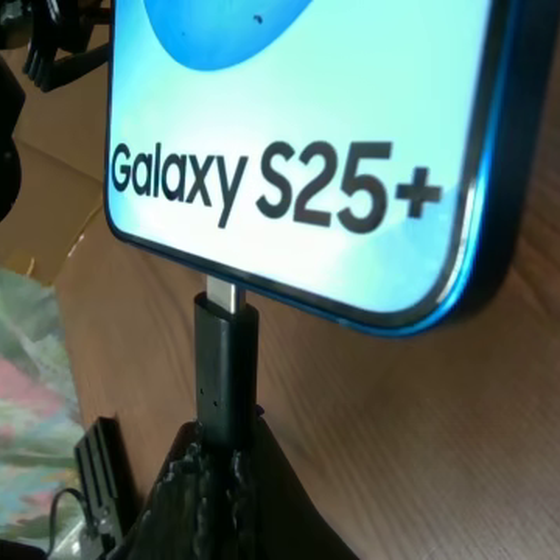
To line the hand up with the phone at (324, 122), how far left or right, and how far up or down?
right 0.6 inches and up 2.4 inches
